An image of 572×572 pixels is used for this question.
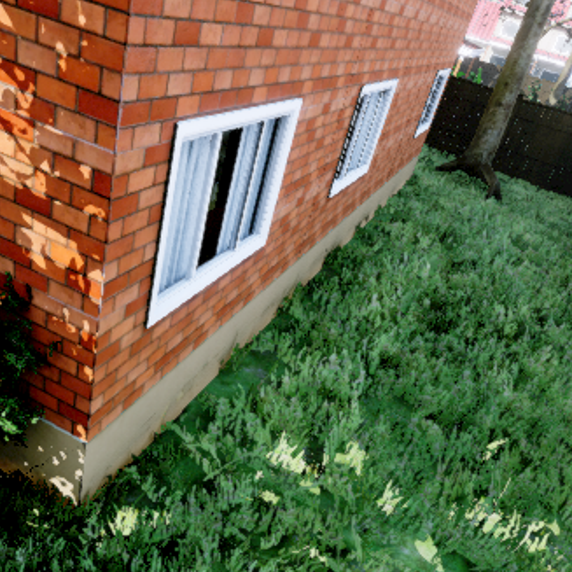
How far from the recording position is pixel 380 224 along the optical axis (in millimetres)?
11290

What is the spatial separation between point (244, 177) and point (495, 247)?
763cm

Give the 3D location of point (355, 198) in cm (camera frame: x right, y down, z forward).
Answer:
(112, -138, 912)

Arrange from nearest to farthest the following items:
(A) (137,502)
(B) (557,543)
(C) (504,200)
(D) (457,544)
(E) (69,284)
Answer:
(E) (69,284) < (A) (137,502) < (D) (457,544) < (B) (557,543) < (C) (504,200)

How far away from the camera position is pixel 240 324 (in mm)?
5963

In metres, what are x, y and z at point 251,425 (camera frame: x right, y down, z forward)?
(-0.34, 1.37, 5.36)

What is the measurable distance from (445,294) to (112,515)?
571 centimetres

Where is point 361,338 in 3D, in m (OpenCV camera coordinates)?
(0.92, 0.67, 6.91)

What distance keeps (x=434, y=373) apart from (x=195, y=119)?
4.43 meters

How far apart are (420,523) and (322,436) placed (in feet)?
3.82

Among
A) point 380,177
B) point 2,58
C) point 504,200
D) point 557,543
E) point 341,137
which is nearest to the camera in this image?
point 2,58

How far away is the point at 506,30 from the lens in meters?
54.5

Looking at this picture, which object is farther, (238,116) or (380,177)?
(380,177)

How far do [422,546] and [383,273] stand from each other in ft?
15.9

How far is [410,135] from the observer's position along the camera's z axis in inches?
469

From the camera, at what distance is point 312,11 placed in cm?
441

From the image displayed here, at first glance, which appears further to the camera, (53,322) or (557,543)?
(557,543)

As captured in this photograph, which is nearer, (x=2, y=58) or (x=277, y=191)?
(x=2, y=58)

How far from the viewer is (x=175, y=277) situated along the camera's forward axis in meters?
4.36

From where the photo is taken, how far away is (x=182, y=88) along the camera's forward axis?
3.13m

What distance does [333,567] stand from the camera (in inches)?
164

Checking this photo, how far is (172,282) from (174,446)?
1567 mm

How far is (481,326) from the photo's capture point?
7811 millimetres
